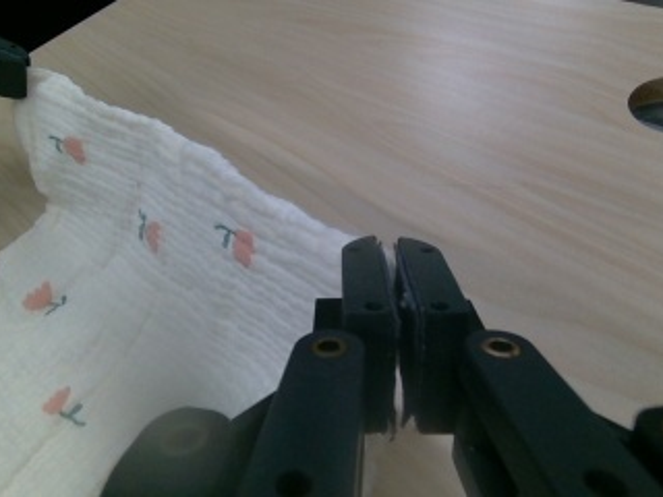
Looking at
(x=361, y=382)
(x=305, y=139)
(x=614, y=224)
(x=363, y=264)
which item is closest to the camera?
(x=361, y=382)

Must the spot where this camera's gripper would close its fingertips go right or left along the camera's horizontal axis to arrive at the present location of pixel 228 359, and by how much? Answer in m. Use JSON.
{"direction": "left", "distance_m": 0.057}

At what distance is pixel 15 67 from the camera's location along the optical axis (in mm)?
238

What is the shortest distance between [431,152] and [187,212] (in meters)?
0.138

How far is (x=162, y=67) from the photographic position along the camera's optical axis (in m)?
0.397

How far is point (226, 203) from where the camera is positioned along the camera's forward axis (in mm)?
186

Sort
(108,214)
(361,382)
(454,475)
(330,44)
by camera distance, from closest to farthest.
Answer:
(361,382) < (454,475) < (108,214) < (330,44)

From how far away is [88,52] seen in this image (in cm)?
45.4

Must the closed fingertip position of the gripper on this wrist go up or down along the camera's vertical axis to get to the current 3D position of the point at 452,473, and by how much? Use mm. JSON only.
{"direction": "down", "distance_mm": 74}

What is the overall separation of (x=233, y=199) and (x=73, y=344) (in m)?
0.125

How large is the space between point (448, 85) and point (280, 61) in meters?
0.140

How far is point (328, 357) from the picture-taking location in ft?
0.222

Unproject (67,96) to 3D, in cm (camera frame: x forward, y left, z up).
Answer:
(23.4, 13.5, 7.8)

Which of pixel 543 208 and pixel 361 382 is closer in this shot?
pixel 361 382

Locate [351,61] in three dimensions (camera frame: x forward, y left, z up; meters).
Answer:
(0.330, -0.015, 0.138)

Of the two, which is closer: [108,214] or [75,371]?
[75,371]

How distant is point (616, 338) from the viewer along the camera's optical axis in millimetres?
172

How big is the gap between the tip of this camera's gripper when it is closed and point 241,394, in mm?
105

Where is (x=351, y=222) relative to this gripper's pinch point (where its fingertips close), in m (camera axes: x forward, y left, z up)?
(0.128, 0.002, 0.020)

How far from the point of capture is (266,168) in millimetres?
282

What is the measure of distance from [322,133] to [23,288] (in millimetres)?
199

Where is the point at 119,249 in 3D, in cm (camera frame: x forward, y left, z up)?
(25.0, 11.6, -0.1)

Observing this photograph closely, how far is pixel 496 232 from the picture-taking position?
213mm

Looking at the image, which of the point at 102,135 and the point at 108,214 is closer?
the point at 102,135

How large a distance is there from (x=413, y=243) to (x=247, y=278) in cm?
9.7

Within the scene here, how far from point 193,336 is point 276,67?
230 millimetres

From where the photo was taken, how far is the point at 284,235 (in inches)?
6.60
